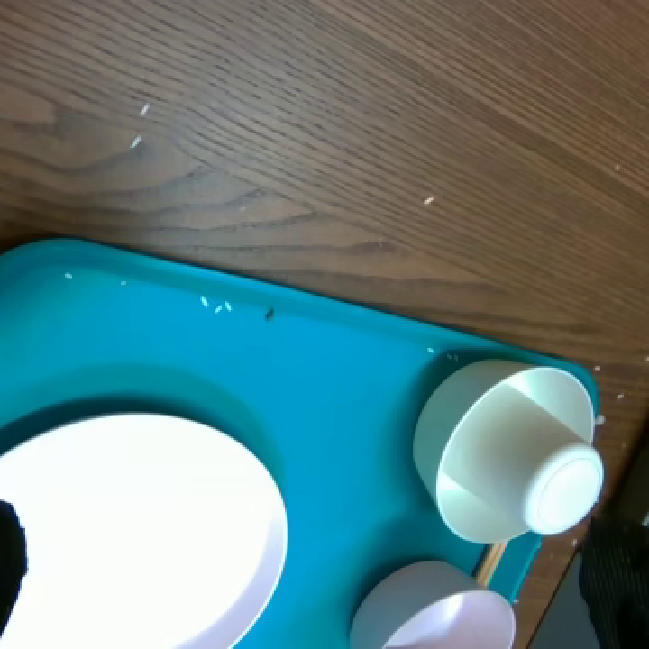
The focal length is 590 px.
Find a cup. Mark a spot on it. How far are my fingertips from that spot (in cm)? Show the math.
Where the fingertips would meet: at (299, 533), depth ≈ 9.5 cm
Cup: at (429, 610), depth ≈ 36.6 cm
Forward = object depth − fingertip depth = 36.6 − 9.5 = 27.1 cm
Right of the fingertips ≈ 7.9 cm
Down from the fingertips ≈ 14.5 cm
Distance = √(forward² + right² + down²) = √(27.1² + 7.9² + 14.5²) = 31.7 cm
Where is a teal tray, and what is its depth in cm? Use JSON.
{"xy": [96, 330], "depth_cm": 27.8}
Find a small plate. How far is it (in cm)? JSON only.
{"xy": [145, 496], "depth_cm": 30.6}
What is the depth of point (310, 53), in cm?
28.0
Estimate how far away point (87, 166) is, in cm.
25.8
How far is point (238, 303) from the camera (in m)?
0.303
